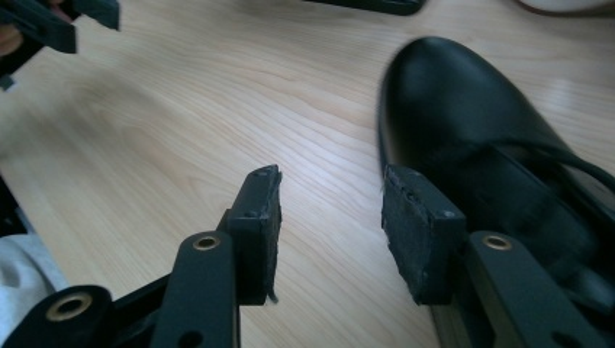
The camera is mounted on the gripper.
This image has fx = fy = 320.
How far does the spot at (229,112) lie from the point of view of this shot?
(A) 59.8 cm (B) 15.1 cm (C) 30.0 cm (D) 119.1 cm
-> C
Depth of the shoe at (464,109) from the viewer?
(A) 23.8 cm (B) 16.0 cm
-> B
Do you think the spot at (309,313) or the spot at (139,183) is closer to the camera?
(A) the spot at (309,313) (B) the spot at (139,183)
-> A
How far back from the lens is the spot at (403,157)?
(A) 26.7 cm (B) 17.0 cm (C) 6.9 cm (D) 10.9 cm
-> B
